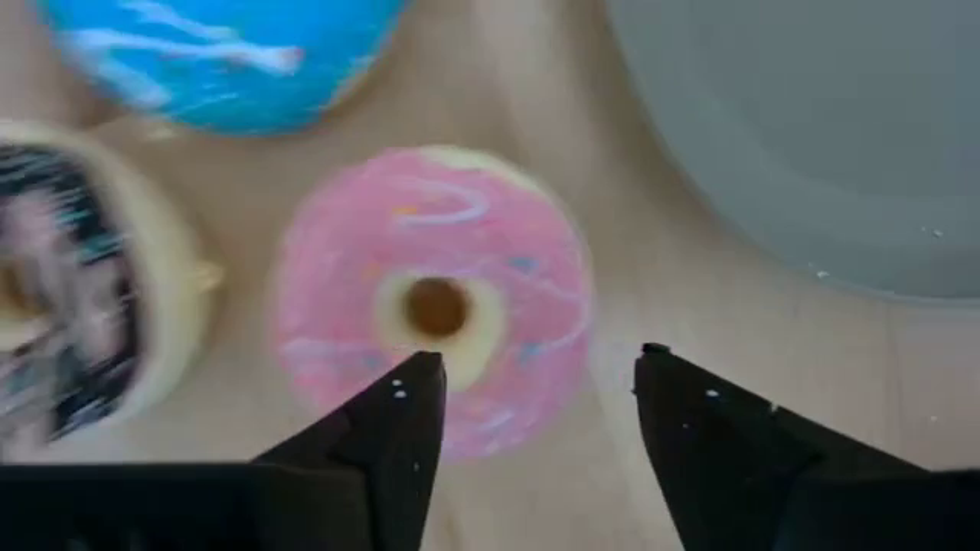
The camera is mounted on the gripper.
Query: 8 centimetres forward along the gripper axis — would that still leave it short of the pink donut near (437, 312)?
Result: No
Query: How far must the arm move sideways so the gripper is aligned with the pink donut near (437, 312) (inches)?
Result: 1.1 inches to the left
